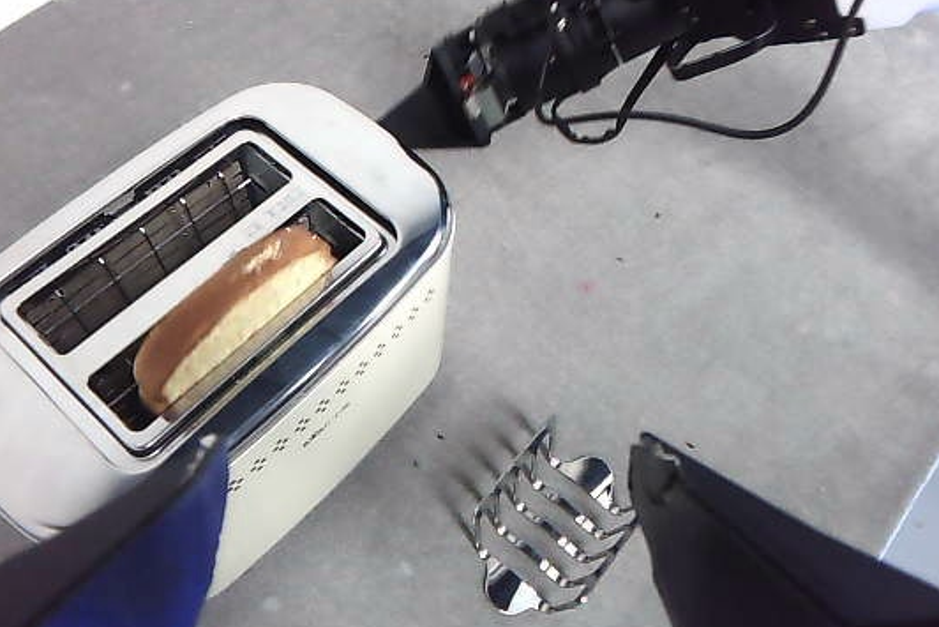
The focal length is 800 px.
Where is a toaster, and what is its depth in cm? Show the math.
Pixel: (20, 362)
Opposite edges: (5, 517), (404, 150)
Size in pixels = √((404 - 5)² + (517 - 150)²) = 542 px
Real size ≈ 24.6 cm
Distance = focal length × real size / size in pixels = 800 × 24.6 / 542 = 36.3 cm
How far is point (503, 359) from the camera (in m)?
0.556
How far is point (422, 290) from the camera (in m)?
0.396
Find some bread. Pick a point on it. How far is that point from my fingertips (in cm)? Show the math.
Where the fingertips would meet: pixel (431, 463), depth ≈ 13.3 cm
Bread: pixel (247, 292), depth ≈ 32.5 cm
Forward = object depth - fingertip depth = 32.5 - 13.3 = 19.2 cm
Right of the fingertips ≈ -7.4 cm
Down from the fingertips ≈ -3.1 cm
Straight-line distance = √(forward² + right² + down²) = √(19.2² + (-7.4)² + (-3.1)²) = 20.8 cm
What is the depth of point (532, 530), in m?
0.498
